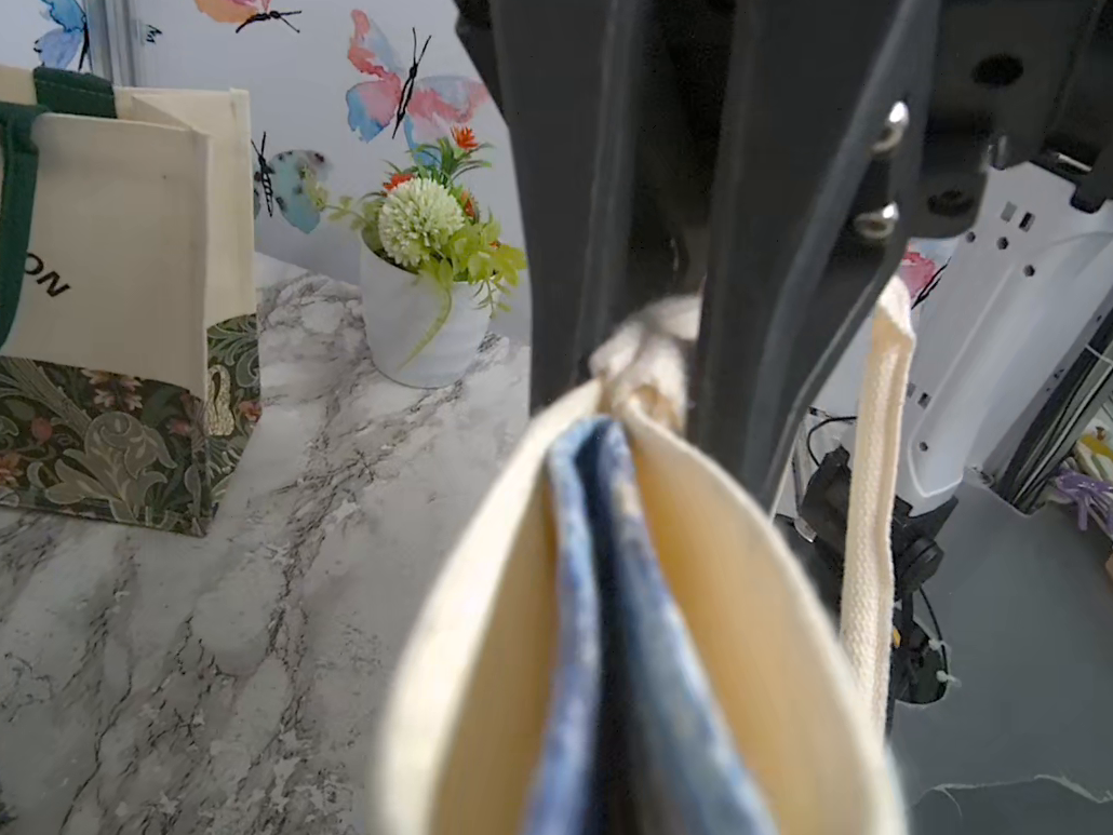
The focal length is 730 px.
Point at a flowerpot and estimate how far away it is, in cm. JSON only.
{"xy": [426, 349], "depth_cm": 61.5}
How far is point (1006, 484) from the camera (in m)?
0.759
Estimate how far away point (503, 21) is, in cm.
9.3
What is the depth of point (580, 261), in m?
0.086
